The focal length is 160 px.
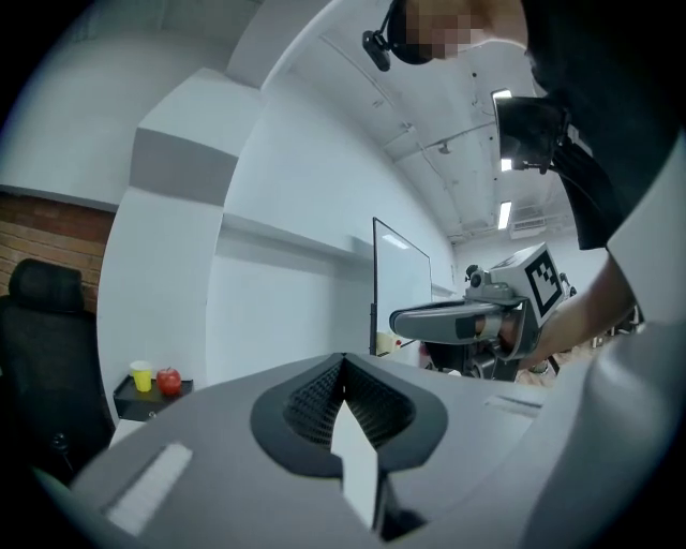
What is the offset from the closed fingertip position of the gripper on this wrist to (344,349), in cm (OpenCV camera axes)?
(0.6, 51.4, 103.7)

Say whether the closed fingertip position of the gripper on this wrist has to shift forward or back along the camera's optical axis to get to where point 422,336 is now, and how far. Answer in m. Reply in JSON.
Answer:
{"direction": "forward", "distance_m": 0.036}

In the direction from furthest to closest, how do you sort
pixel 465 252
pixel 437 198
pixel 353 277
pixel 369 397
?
pixel 465 252, pixel 437 198, pixel 353 277, pixel 369 397

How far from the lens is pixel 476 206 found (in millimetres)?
2953

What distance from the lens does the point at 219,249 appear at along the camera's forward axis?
658mm

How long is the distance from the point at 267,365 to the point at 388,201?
179.9 cm

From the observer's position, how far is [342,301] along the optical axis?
1177 mm

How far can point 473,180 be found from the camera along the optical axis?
2292 millimetres

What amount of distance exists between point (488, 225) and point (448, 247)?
1.421m

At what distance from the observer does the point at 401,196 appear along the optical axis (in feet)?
6.374

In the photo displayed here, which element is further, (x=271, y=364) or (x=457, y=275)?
(x=457, y=275)

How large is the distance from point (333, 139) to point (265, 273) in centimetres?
122.4

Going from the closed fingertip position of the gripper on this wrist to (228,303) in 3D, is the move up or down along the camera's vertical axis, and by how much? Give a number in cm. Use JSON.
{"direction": "down", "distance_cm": 9.1}

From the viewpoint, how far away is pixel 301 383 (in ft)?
0.224

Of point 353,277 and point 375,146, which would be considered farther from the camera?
point 375,146

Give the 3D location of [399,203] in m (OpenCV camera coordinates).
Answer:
(0.697, -0.871, 1.842)

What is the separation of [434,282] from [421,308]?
9.207 ft

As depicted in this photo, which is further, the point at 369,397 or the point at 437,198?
the point at 437,198

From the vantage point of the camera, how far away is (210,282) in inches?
24.39

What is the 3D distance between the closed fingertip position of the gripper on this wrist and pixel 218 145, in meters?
0.719

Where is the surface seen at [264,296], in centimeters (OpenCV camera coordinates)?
(-41.2, 12.0, 79.3)

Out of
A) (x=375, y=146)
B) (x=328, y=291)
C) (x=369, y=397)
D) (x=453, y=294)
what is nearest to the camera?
(x=369, y=397)

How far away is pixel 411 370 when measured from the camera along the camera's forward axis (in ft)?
0.259

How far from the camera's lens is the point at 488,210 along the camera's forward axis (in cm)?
300.2

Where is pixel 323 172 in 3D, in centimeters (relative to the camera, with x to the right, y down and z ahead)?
(-13.4, -69.7, 99.6)

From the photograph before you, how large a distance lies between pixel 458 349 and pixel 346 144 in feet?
5.532

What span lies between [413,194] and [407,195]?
31.8cm
